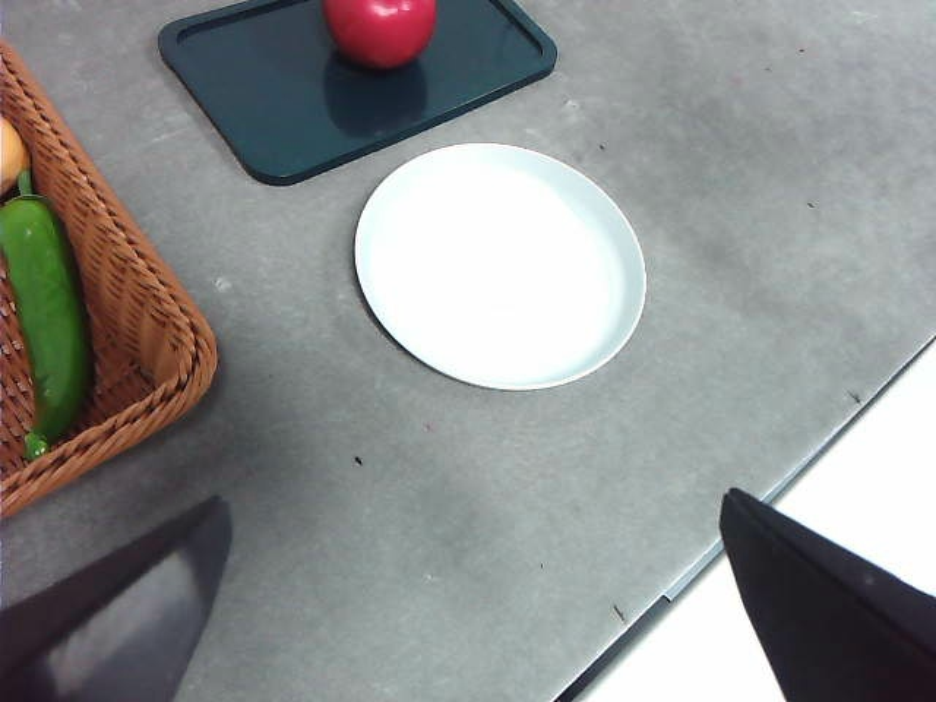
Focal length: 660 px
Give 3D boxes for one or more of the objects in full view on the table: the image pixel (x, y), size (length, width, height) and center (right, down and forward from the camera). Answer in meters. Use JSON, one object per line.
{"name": "white plate", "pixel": [492, 265], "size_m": [0.180, 0.173, 0.016], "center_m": [0.022, -0.059, 0.431]}

